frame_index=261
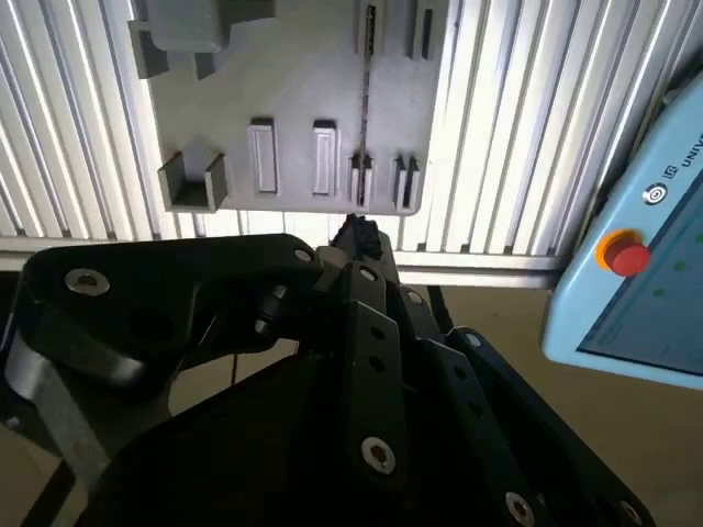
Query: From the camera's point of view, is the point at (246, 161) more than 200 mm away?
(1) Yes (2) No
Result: 1
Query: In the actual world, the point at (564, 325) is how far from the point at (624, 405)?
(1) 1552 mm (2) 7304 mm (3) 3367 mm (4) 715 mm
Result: 1
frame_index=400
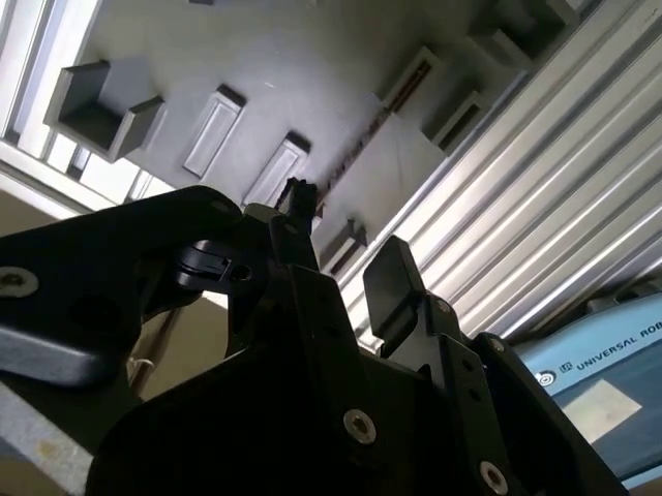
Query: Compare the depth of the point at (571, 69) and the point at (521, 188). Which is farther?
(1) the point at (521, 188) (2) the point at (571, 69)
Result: 1
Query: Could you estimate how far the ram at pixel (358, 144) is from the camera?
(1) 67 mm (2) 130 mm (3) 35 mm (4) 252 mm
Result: 4
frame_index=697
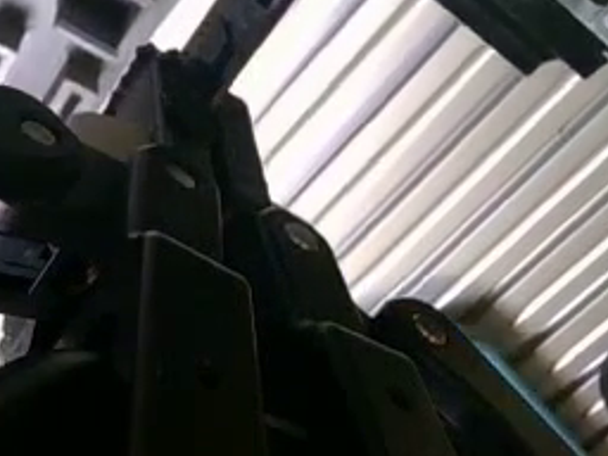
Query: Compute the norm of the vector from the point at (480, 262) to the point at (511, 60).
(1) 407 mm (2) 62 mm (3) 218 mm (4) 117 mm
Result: 3
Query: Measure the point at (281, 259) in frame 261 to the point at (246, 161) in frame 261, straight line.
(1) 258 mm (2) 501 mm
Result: 1
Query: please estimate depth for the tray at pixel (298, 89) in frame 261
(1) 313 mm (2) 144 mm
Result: 1
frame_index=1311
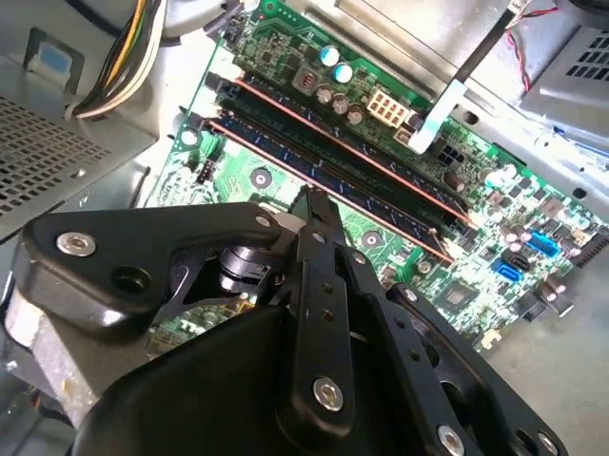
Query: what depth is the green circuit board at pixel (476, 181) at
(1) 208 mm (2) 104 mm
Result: 1
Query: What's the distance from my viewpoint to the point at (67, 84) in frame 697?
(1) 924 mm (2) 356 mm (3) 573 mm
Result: 2
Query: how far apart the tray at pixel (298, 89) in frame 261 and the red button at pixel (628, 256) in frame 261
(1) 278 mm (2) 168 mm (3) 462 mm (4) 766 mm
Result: 1
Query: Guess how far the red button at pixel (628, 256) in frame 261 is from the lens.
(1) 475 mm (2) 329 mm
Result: 2
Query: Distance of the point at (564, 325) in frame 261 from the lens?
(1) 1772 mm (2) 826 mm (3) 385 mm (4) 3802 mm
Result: 3
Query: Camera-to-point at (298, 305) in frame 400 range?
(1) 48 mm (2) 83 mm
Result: 2
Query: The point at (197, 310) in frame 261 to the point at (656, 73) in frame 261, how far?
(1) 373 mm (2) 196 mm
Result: 1
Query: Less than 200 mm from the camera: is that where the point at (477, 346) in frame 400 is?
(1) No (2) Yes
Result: 2
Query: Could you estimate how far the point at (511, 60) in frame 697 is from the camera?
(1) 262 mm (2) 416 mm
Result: 1
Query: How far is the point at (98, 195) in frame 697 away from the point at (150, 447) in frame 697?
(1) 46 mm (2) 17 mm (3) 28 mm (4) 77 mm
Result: 1
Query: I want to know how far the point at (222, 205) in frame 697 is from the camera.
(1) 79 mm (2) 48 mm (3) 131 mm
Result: 3
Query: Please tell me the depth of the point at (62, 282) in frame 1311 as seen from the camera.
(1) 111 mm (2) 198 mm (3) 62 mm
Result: 3
